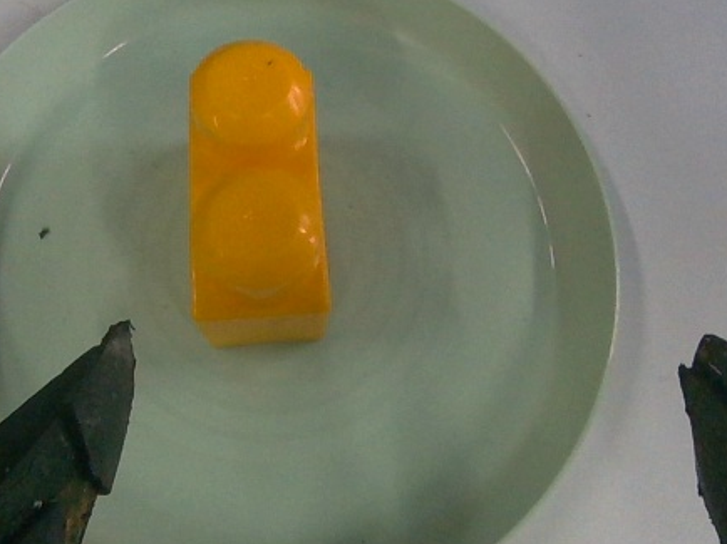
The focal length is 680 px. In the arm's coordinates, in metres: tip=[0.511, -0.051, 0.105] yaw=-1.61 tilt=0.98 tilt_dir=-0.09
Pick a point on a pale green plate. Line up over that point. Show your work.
Pale green plate: at (350, 467)
Spot straight below the gripper: (362, 446)
Offset right in the picture ≈ -0.003 m
Offset up in the picture ≈ -0.005 m
Picture right, in the arm's axes = (cos(yaw), sin(yaw)) = (cos(-1.61), sin(-1.61)) = (-0.039, -0.999)
Picture up, in the arm's axes = (-sin(yaw), cos(yaw)) = (0.999, -0.039)
Move = offset right × picture right + offset up × picture up = -0.003 × (-0.039, -0.999) + (-0.005) × (0.999, -0.039) = (-0.005, 0.003) m
Target = tip + move = (0.511, -0.051) + (-0.005, 0.003) = (0.506, -0.048) m
Distance to move = √((-0.005)² + 0.003²) = 0.006 m
Already lined up (within 0.02 m)? 0.006 < 0.02, so yes
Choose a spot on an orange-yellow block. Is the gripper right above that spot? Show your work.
Orange-yellow block: at (257, 233)
Spot straight below the gripper: (362, 446)
Offset right in the picture ≈ -0.024 m
Offset up in the picture ≈ 0.035 m
Picture right, in the arm's axes = (cos(yaw), sin(yaw)) = (cos(-1.61), sin(-1.61)) = (-0.039, -0.999)
Picture up, in the arm's axes = (-sin(yaw), cos(yaw)) = (0.999, -0.039)
Move = offset right × picture right + offset up × picture up = -0.024 × (-0.039, -0.999) + 0.035 × (0.999, -0.039) = (0.036, 0.023) m
Target = tip + move = (0.511, -0.051) + (0.036, 0.023) = (0.547, -0.028) m
Distance to move = √(0.036² + 0.023²) = 0.043 m
Lined up (within 0.02 m)? 0.043 ≥ 0.02, so no
